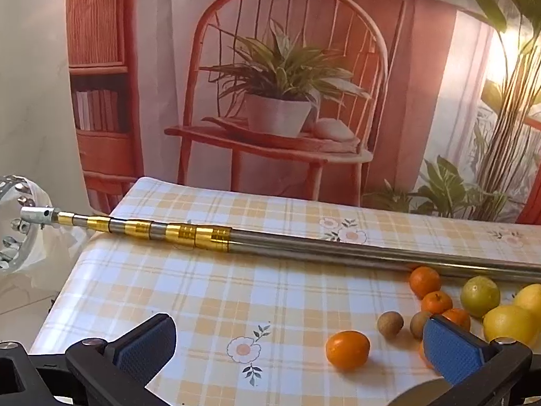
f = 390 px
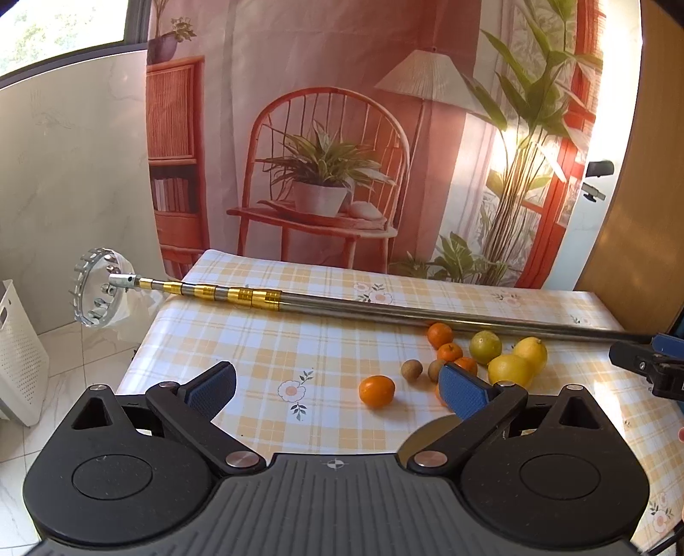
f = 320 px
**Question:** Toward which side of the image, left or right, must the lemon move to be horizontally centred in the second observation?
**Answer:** left

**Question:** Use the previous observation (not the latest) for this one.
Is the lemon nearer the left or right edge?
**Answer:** right

